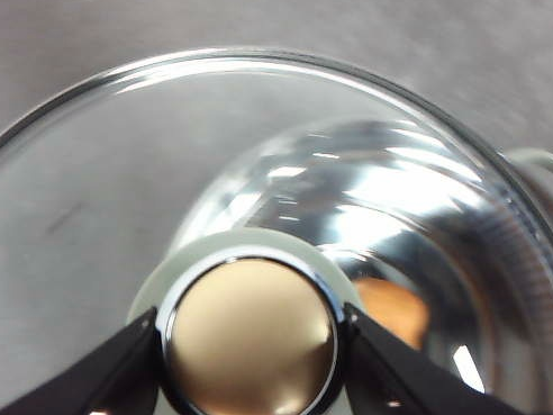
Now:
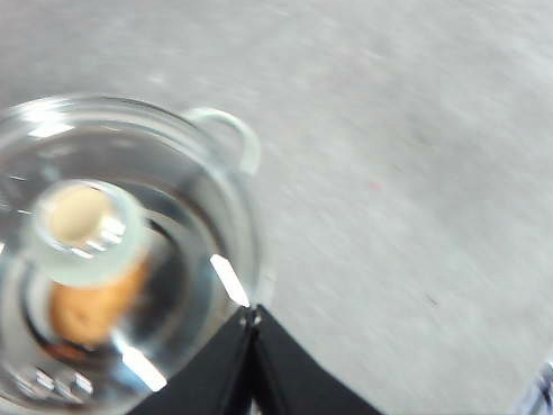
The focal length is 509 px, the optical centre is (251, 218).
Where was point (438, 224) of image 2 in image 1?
out of view
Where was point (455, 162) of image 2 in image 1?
out of view
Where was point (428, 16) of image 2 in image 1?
out of view
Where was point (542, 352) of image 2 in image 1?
out of view
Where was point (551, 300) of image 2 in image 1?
out of view
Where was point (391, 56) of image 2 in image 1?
out of view
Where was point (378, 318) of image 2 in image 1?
out of view
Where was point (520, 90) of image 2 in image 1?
out of view
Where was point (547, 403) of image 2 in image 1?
out of view
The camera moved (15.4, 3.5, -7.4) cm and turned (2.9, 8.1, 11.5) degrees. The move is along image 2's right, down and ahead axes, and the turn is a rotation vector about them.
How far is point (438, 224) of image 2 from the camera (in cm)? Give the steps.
In image 1: out of view, so can't triangulate
Depth ≈ 55.6 cm
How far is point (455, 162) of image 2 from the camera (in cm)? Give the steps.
In image 1: out of view, so can't triangulate
Depth ≈ 58.7 cm
